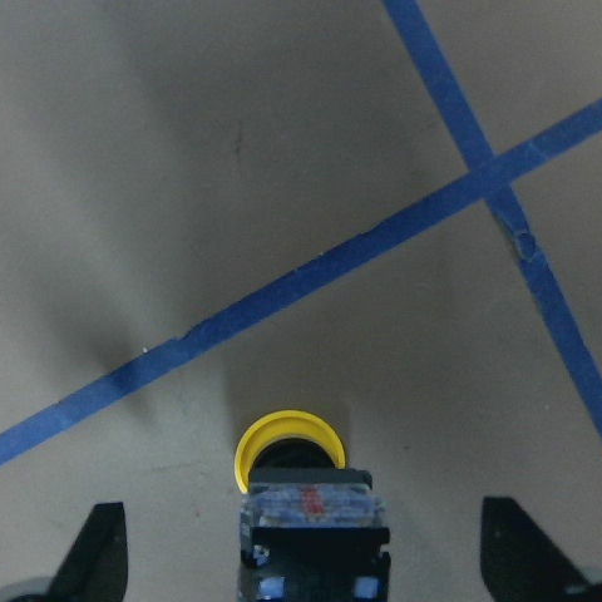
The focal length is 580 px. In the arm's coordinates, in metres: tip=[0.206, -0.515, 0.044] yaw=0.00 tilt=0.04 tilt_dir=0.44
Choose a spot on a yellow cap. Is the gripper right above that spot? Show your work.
Yellow cap: pixel (282, 425)
Where the gripper would land: (299, 511)
Gap right in the image ≈ -0.001 m
Gap up in the image ≈ 0.011 m
Image right, in the arm's axes = (cos(yaw), sin(yaw)) = (cos(0.00), sin(0.00)) = (1.000, 0.000)
Image up, in the arm's axes = (-sin(yaw), cos(yaw)) = (0.000, 1.000)
Move = gap right * image right + gap up * image up = -0.001 * (1.000, 0.000) + 0.011 * (0.000, 1.000) = (-0.001, 0.011) m
Goal = tip + move = (0.206, -0.515) + (-0.001, 0.011) = (0.205, -0.504) m
Length of the move = sqrt((-0.001)^2 + 0.011^2) = 0.011 m
Lined up (within 0.02 m)? 0.011 < 0.02, so yes
